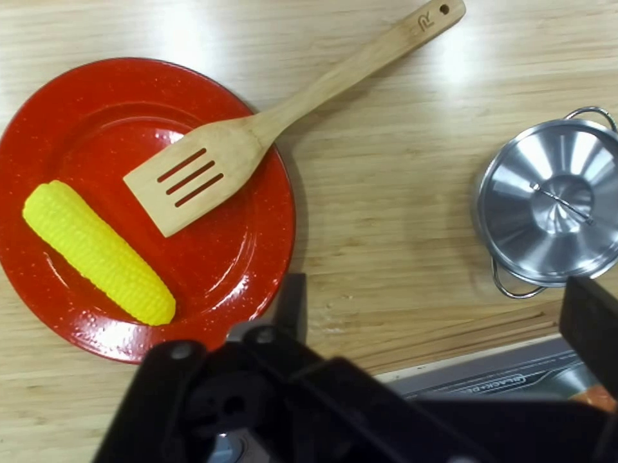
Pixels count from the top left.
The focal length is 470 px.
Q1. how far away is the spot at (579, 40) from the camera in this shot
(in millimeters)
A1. 357 millimeters

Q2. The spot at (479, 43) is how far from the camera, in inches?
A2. 14.4 inches

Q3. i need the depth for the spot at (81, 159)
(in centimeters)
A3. 41.6 centimeters

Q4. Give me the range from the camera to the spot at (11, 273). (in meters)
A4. 0.422 meters

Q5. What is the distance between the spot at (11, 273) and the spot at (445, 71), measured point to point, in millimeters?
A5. 398 millimeters

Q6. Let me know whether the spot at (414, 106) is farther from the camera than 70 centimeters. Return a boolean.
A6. false

